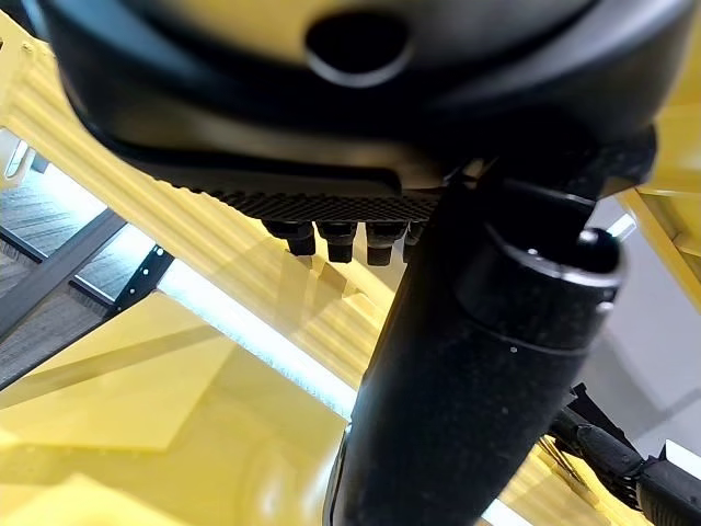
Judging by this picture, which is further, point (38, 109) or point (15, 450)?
point (15, 450)

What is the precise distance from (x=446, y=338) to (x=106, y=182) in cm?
23.2

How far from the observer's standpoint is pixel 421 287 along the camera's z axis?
0.06 meters

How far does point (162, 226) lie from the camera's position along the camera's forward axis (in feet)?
0.69

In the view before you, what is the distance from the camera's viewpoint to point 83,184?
7.94 inches

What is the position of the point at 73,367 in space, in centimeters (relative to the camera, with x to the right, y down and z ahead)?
(-34.6, 10.6, 38.7)

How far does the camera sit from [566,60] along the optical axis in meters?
0.04

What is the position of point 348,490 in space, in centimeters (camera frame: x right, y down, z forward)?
(-0.5, 5.6, 8.6)

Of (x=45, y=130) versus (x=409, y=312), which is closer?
(x=409, y=312)

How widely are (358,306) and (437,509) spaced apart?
6.06 inches

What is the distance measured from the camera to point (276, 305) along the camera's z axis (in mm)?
231

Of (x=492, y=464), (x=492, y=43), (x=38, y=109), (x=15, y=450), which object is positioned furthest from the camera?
(x=15, y=450)

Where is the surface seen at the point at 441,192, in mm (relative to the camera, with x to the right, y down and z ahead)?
(14, -16, 63)

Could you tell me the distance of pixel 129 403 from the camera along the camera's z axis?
400mm

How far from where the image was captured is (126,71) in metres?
0.04

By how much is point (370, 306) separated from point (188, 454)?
0.35 metres

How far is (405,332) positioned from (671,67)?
0.06m

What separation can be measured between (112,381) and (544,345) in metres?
0.50

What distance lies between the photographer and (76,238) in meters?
0.63

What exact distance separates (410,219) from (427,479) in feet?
0.19

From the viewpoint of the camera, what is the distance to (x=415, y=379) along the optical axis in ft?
0.21

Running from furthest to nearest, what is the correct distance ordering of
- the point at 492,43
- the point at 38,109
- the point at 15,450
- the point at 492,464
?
the point at 15,450 → the point at 38,109 → the point at 492,464 → the point at 492,43

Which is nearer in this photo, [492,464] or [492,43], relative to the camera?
[492,43]
